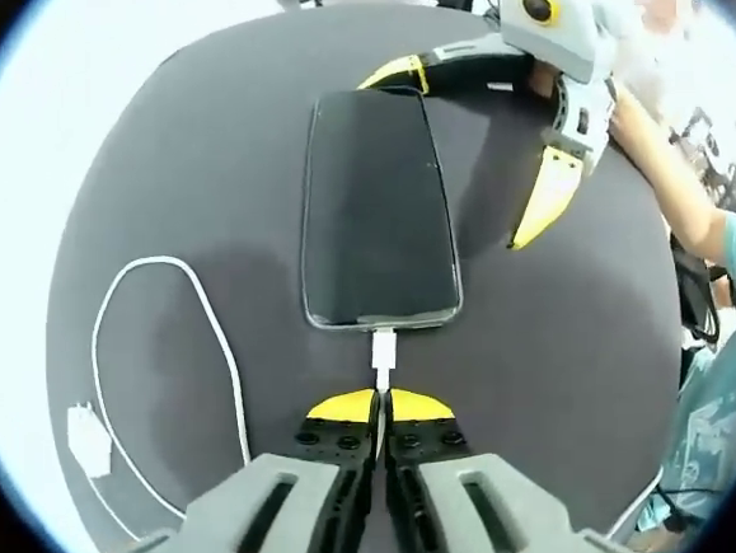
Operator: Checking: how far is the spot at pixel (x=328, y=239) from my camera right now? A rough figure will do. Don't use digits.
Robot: One hundred forty millimetres
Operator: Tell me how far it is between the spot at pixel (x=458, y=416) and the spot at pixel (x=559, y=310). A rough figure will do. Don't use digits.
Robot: Eighty-four millimetres
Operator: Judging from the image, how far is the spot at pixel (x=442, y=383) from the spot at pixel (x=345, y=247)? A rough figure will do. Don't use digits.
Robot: Eighty-five millimetres
